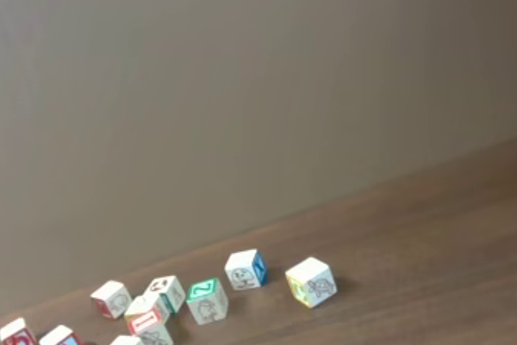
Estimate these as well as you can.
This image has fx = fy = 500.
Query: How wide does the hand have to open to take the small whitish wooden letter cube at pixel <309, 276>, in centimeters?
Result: 3.9
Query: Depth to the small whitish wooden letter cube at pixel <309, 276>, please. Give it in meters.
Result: 0.444
